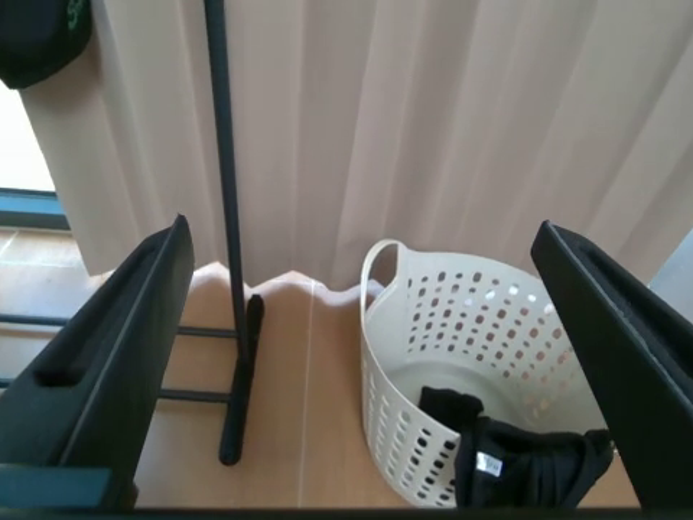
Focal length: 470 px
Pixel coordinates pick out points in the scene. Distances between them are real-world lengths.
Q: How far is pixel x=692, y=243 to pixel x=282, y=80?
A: 38.0in
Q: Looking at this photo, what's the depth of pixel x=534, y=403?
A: 37.0in
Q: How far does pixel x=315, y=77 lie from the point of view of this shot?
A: 34.5in
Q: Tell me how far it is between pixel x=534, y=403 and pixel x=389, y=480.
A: 13.1in
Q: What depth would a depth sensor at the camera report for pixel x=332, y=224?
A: 41.6in
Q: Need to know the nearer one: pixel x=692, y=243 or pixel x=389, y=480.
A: Pixel x=389, y=480
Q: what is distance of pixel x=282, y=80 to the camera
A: 34.1in
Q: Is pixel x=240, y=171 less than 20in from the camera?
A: No
